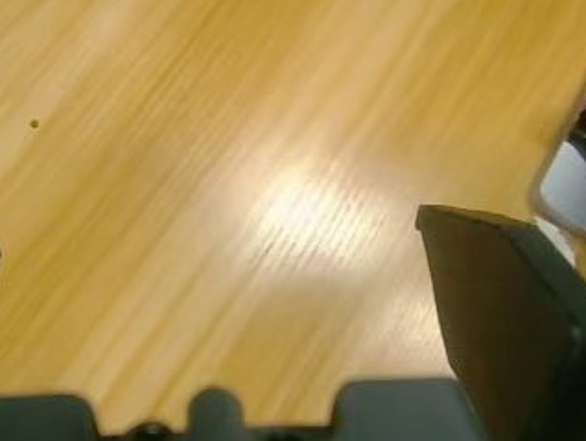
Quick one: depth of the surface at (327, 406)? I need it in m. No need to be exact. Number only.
0.25

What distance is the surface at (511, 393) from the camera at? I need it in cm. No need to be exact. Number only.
9

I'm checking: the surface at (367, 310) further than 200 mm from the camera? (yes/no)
Yes

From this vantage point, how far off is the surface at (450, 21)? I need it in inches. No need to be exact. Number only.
12

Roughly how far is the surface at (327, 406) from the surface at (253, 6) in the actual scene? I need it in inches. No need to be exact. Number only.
8

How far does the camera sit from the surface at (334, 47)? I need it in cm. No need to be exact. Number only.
29

